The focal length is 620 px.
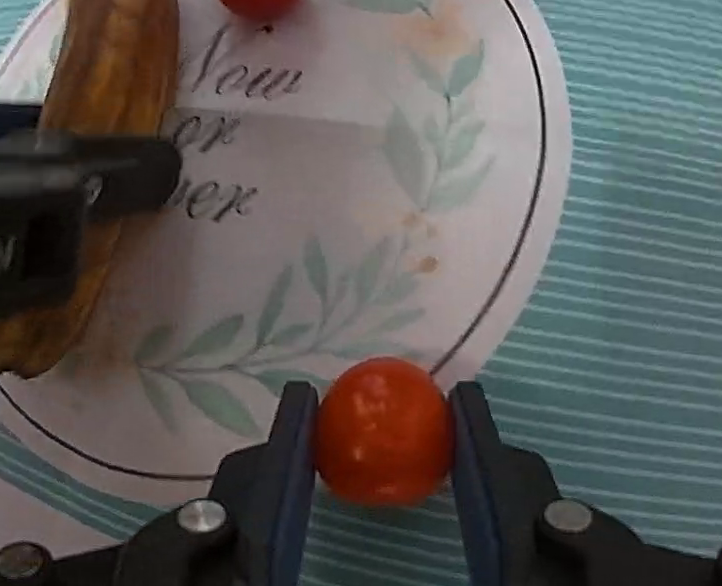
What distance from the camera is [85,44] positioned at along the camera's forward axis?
133 mm

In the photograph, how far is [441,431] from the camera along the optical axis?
0.370ft

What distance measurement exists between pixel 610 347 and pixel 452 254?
43 mm

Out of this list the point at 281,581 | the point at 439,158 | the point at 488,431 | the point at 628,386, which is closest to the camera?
the point at 281,581

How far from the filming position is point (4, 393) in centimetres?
15.6

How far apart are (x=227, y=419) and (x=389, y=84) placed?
0.315ft

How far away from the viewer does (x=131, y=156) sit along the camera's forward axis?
13.2cm

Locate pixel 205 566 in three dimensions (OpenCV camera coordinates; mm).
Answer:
(-21, 37, 75)

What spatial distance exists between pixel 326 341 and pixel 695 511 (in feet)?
0.313

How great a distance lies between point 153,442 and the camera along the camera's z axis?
0.145 metres

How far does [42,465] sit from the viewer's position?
0.488 feet

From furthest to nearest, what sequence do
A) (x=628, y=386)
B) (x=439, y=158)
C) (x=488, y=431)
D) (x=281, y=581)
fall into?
(x=439, y=158)
(x=628, y=386)
(x=488, y=431)
(x=281, y=581)

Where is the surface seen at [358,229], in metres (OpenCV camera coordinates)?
(-0.001, -0.015, 0.148)

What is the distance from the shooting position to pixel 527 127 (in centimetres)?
14.6

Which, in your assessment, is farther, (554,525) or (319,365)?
(319,365)

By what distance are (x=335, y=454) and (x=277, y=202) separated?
0.070m

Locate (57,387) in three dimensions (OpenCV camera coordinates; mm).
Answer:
(-84, 27, 153)

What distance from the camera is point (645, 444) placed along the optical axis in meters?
0.124

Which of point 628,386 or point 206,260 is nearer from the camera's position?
point 628,386

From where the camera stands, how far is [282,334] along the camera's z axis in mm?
145

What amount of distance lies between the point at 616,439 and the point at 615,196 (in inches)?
2.28

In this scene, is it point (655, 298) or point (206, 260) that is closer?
point (655, 298)

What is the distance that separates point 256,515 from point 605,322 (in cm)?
8.9
